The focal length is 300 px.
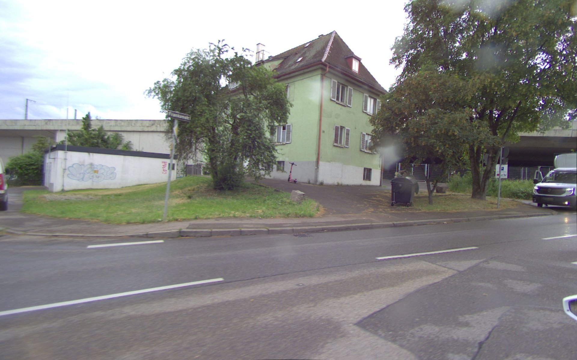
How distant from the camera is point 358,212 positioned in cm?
1175

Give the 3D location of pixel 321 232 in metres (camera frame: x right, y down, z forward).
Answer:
(0.92, 1.44, 8.71)

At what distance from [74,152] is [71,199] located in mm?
11987

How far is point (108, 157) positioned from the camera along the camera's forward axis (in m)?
25.2

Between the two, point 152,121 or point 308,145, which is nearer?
point 308,145

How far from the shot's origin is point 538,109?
679 inches

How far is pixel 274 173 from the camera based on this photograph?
72.6 ft

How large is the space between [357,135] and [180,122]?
13696 millimetres

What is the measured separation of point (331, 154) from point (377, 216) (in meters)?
9.90

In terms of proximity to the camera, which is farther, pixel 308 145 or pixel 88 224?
pixel 308 145

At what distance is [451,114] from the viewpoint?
1193cm

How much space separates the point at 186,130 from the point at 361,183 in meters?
14.3

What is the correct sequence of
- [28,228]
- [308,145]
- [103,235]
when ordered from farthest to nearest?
1. [308,145]
2. [28,228]
3. [103,235]

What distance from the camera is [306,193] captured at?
50.5 ft

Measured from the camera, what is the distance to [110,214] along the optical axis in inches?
372

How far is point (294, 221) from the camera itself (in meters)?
9.24

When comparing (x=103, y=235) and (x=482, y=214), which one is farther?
(x=482, y=214)

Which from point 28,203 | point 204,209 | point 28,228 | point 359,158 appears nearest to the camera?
point 28,228

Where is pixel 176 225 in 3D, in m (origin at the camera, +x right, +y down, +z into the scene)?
(-3.06, 1.12, 7.93)

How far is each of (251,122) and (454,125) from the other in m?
8.46

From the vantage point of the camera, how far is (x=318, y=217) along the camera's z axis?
1041cm

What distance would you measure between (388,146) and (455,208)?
4591mm

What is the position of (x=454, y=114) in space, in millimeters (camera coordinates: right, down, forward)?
(6541, -2606, 11839)
